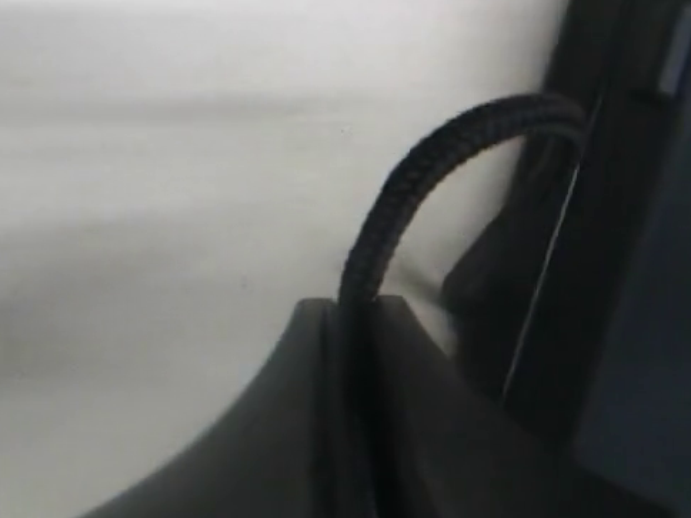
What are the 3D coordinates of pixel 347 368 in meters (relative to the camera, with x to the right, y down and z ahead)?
(0.000, 0.015, 0.098)

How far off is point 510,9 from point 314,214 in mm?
97

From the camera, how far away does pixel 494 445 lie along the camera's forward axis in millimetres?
72

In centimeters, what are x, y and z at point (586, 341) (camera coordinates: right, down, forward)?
(6.9, 2.4, 20.6)

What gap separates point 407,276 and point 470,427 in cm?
16.4

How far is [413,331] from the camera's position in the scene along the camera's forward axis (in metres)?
0.10

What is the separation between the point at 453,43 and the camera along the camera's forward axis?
0.23 m

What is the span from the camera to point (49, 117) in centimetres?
17.8

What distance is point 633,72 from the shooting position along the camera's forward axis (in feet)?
0.68

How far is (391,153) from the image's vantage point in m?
0.23

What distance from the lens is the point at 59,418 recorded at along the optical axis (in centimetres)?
19.9

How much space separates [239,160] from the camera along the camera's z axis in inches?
8.00

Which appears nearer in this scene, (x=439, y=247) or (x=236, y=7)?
(x=236, y=7)

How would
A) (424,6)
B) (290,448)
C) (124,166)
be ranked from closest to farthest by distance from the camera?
(290,448)
(124,166)
(424,6)

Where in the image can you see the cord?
(424, 170)

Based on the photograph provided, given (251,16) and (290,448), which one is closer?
(290,448)

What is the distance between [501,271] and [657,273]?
0.05 m

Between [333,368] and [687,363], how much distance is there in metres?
0.17
